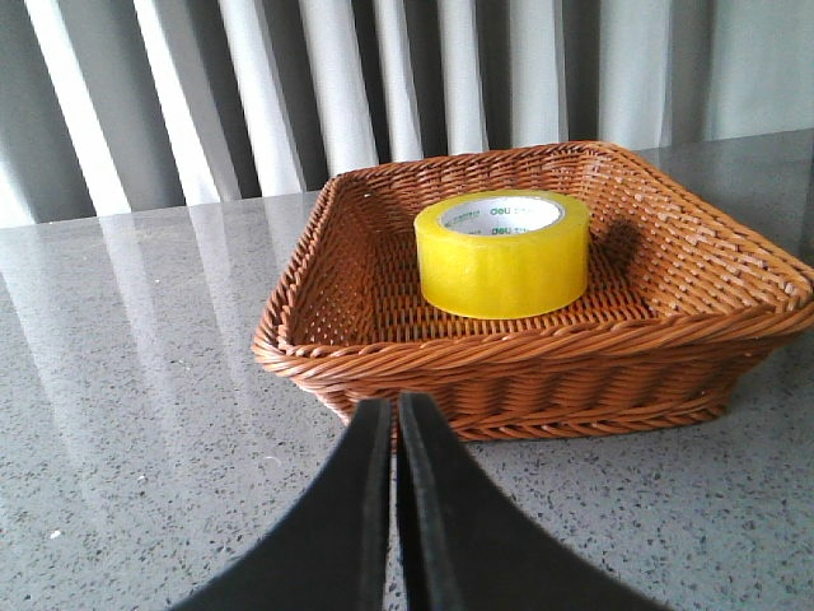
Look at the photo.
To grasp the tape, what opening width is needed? ~0.108 meters.
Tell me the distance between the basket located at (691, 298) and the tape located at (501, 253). ~0.105 meters.
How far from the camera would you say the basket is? ~0.340 meters.
